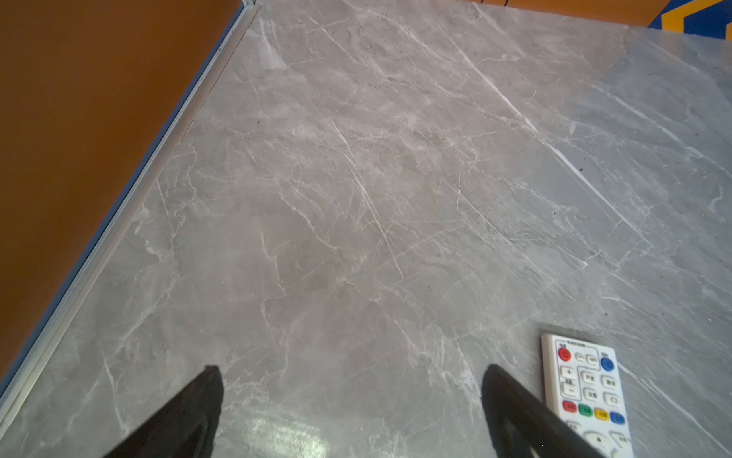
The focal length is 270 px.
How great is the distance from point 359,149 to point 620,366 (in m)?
0.294

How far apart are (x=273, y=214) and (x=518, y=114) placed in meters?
0.300

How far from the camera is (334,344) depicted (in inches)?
8.83

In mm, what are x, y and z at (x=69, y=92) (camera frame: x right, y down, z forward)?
(-282, -121, 239)

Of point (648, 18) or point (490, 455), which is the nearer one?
point (490, 455)

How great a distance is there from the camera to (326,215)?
268 millimetres

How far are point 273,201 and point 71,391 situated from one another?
216mm

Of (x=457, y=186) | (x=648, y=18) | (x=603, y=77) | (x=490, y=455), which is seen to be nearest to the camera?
(x=490, y=455)

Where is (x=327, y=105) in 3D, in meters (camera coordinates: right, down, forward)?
(-0.048, -0.141, 0.323)

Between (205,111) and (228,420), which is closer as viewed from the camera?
(228,420)

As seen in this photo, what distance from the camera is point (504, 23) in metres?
0.388

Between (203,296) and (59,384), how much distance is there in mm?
123

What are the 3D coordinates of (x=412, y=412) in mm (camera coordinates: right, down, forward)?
(35, 132, 209)

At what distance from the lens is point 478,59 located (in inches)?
14.12

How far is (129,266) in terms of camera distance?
9.57 inches

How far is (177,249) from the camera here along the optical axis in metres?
0.251

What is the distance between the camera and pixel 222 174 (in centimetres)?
28.3

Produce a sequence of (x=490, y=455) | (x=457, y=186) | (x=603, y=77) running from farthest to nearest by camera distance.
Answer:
(x=603, y=77)
(x=457, y=186)
(x=490, y=455)

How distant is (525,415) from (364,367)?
16.1 cm

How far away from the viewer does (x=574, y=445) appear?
63 millimetres

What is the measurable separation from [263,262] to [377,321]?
116 mm

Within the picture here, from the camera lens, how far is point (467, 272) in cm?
25.1
